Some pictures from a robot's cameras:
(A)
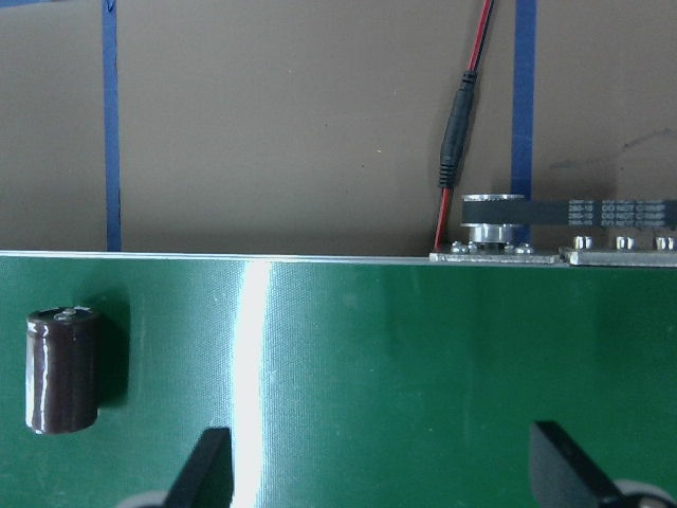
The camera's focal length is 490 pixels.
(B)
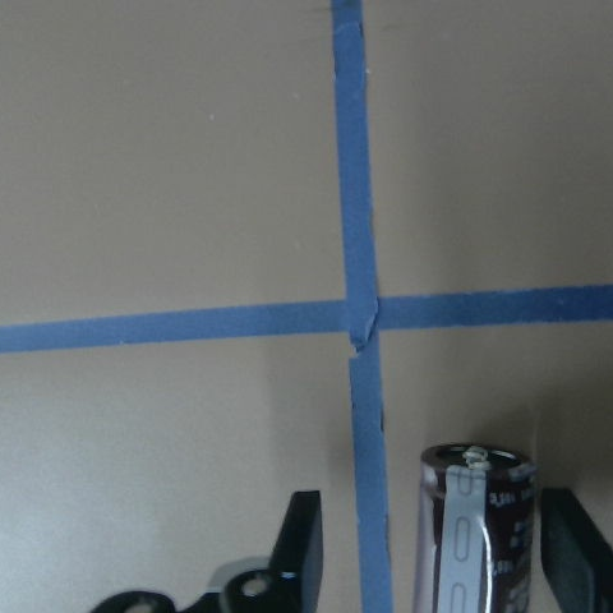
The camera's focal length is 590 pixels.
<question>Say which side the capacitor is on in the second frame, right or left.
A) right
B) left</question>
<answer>A</answer>
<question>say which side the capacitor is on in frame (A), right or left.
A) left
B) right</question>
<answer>A</answer>
